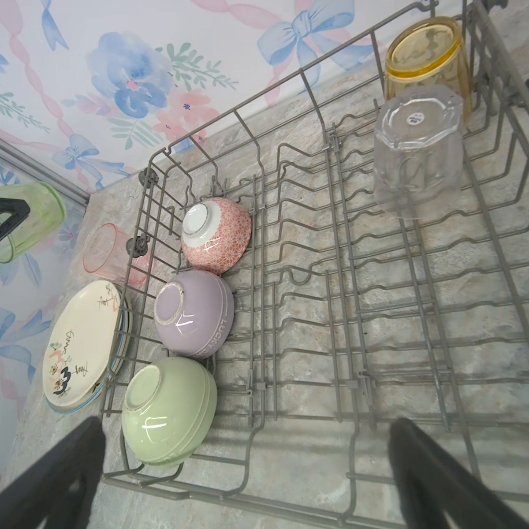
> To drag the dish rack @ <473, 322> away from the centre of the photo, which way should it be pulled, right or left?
right
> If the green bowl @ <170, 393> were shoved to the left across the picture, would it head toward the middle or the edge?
the edge
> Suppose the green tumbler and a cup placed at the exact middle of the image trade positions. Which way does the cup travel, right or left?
left
